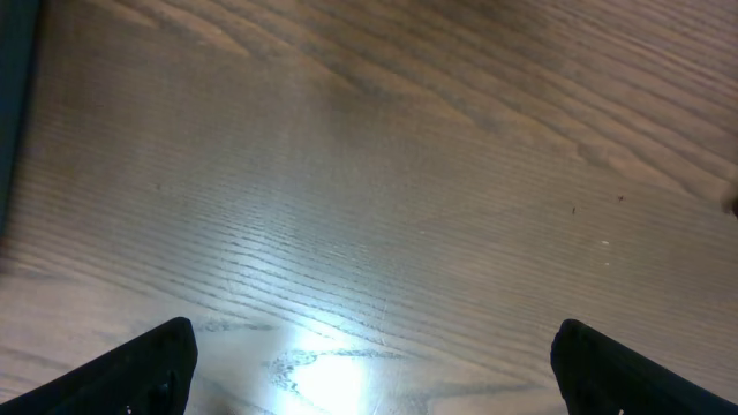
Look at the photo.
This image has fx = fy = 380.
The surface at x=190, y=155 closer than 300 millimeters to the lens? (Y/N)
Answer:
Y
Distance of the surface at x=34, y=254 from the lens? (Unit: millimetres)
Answer:
259
Report the point-to-point distance between the surface at x=430, y=361 and the surface at x=280, y=384. (Unit: millimetres)
Answer:
118
So how far away from us is the surface at x=652, y=232 in this picture? (Unit: millimetres)
Answer:
289
